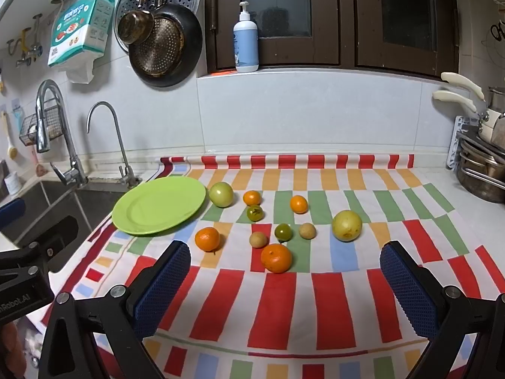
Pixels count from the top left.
> If I poke the left side of the green apple located at column 221, row 193, as seen in the image, does it move closer to the yellow apple located at column 347, row 225?
1) yes 2) no
1) yes
> Which half of a mirrored copy of this photo contains the yellow apple located at column 347, row 225, left or right?
1) left 2) right
1) left
